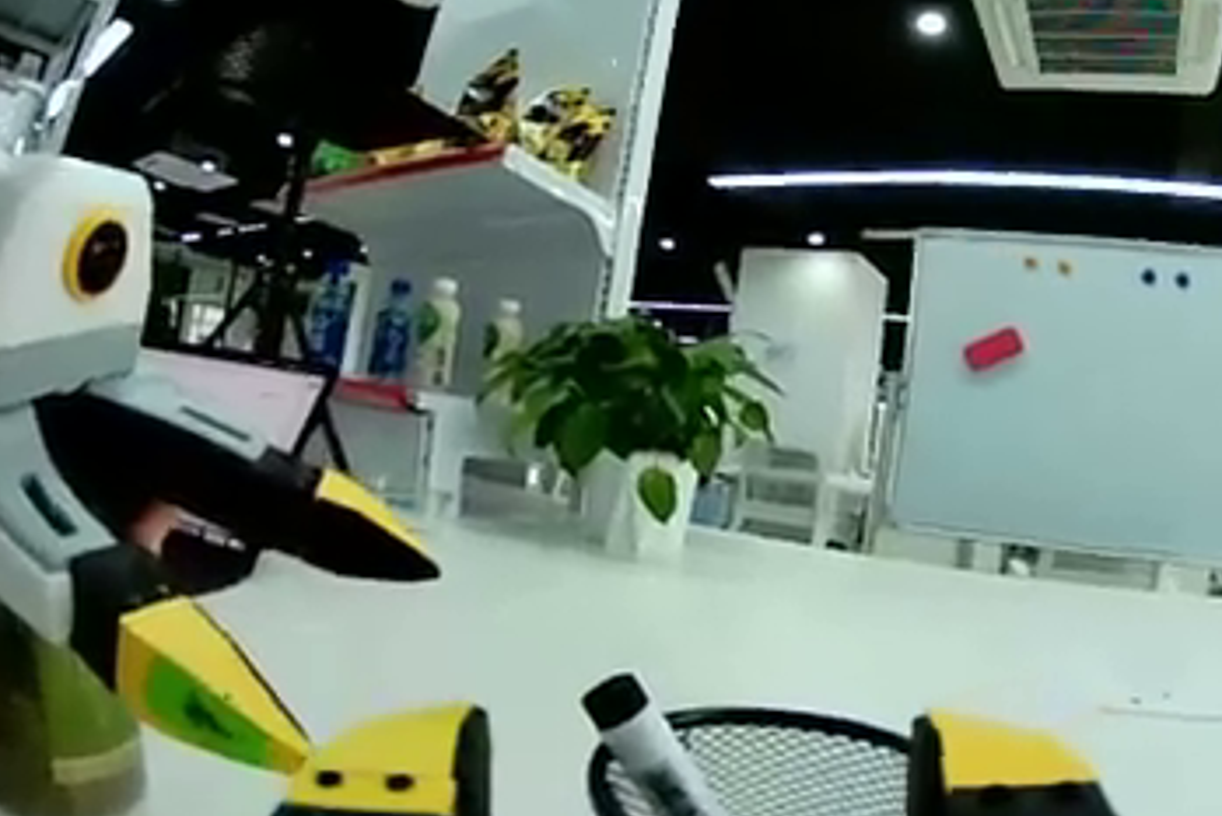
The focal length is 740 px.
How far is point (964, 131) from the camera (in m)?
4.083
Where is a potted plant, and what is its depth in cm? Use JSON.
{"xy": [639, 408], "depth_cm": 88.7}
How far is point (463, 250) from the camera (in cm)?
139.5
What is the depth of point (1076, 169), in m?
3.913
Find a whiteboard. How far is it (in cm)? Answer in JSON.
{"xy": [1157, 418], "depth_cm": 116.0}
